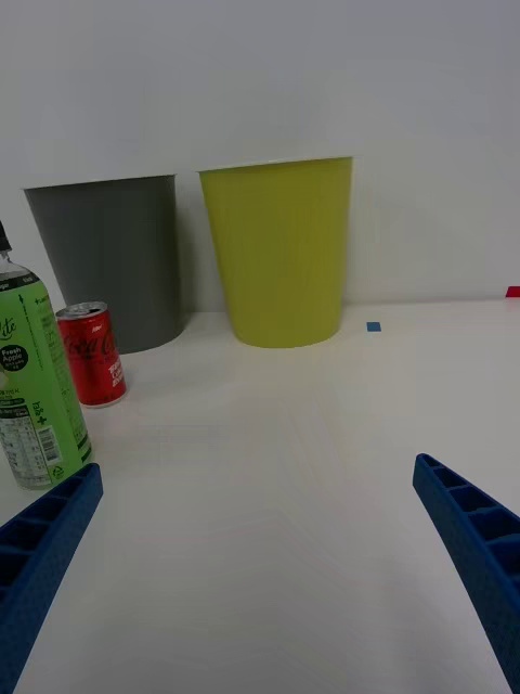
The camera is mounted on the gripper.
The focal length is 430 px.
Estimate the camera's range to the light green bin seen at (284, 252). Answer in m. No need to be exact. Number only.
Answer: 0.51
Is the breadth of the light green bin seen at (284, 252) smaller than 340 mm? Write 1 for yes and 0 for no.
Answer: 1
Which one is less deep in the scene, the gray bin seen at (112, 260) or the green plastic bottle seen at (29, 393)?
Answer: green plastic bottle
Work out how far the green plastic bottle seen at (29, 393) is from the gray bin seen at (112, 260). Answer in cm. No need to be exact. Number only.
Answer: 27
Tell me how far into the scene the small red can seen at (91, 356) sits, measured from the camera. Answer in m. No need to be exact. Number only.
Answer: 0.43
